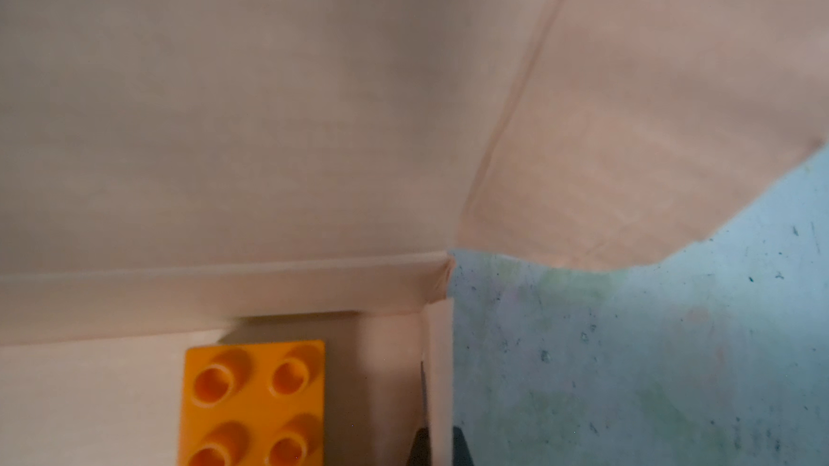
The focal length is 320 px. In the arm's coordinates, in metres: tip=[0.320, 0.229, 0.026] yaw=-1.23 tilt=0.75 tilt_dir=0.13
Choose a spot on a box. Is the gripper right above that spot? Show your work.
Box: at (250, 138)
Where the gripper would land: (422, 432)
Offset right in the image: about -0.037 m
Offset up in the image: about 0.051 m
Image right, in the arm's axes = (cos(yaw), sin(yaw)) = (cos(-1.23), sin(-1.23)) = (0.334, -0.942)
Image up, in the arm's axes = (-sin(yaw), cos(yaw)) = (0.942, 0.334)
Move = offset right * image right + offset up * image up = -0.037 * (0.334, -0.942) + 0.051 * (0.942, 0.334) = (0.036, 0.052) m
Target = tip + move = (0.320, 0.229) + (0.036, 0.052) = (0.356, 0.281) m
Length of the move = sqrt(0.036^2 + 0.052^2) = 0.063 m
Lined up (within 0.02 m)? 0.063 >= 0.02, so no
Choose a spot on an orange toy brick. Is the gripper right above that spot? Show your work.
Orange toy brick: at (250, 462)
Where the gripper would land: (422, 432)
Offset right in the image: about -0.047 m
Offset up in the image: about 0.001 m
Image right, in the arm's axes = (cos(yaw), sin(yaw)) = (cos(-1.23), sin(-1.23)) = (0.334, -0.942)
Image up, in the arm's axes = (-sin(yaw), cos(yaw)) = (0.942, 0.334)
Move = offset right * image right + offset up * image up = -0.047 * (0.334, -0.942) + 0.001 * (0.942, 0.334) = (-0.015, 0.045) m
Target = tip + move = (0.320, 0.229) + (-0.015, 0.045) = (0.305, 0.274) m
Length of the move = sqrt((-0.015)^2 + 0.045^2) = 0.047 m
Lined up (within 0.02 m)? 0.047 >= 0.02, so no
